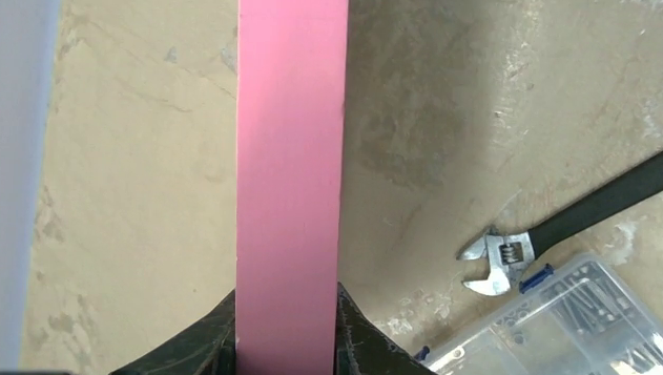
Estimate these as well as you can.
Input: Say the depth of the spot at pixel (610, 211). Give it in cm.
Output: approximately 33.2 cm
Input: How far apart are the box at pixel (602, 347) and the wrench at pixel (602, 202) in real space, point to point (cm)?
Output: approximately 10.3 cm
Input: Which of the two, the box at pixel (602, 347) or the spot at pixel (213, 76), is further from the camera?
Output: the spot at pixel (213, 76)
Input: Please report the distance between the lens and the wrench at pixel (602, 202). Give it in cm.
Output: approximately 33.3 cm
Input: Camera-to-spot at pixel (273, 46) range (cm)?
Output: approximately 10.5 cm
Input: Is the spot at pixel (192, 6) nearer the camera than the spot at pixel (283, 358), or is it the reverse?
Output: the spot at pixel (283, 358)
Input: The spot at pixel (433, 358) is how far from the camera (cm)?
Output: approximately 35.1 cm
